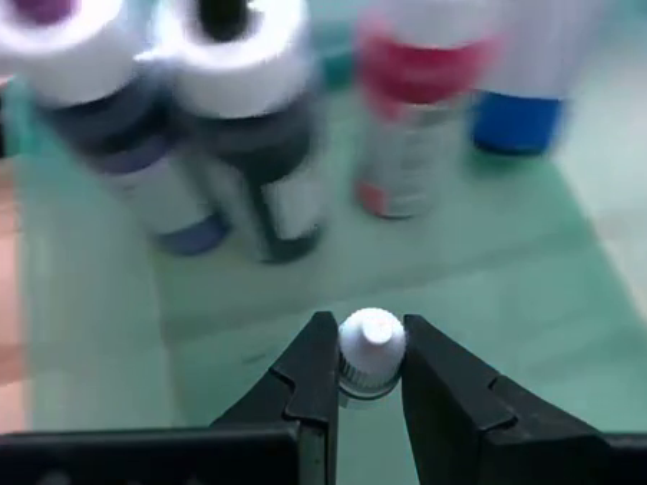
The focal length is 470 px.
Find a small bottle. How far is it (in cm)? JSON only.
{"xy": [68, 39], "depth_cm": 8.9}
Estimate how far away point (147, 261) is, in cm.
17.8
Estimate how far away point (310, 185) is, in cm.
13.3
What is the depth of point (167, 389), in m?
0.161
